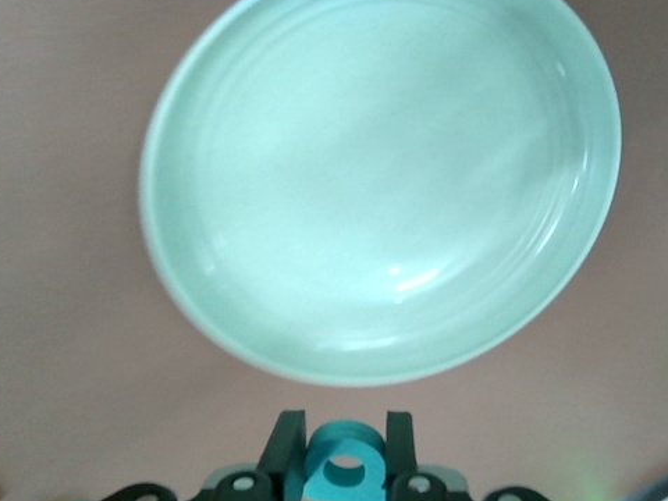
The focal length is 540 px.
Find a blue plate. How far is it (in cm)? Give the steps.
Location: (384, 145)
Edge pixels: (168, 291), (591, 37)
Size in the image = √((591 − 168)² + (291 − 37)²) = 493 px
Real size ≈ 19.5 cm
Depth = focal length × real size / size in the image = 540 × 19.5 / 493 = 21.4 cm
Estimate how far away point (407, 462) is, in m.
0.129
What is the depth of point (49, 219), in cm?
22.2
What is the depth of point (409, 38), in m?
0.207
